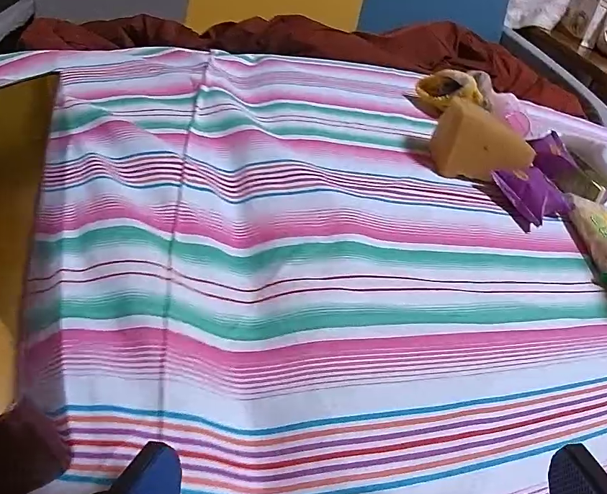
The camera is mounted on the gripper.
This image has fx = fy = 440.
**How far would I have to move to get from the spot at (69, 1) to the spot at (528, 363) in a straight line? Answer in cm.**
Approximately 107.5 cm

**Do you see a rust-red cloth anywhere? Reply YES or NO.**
YES

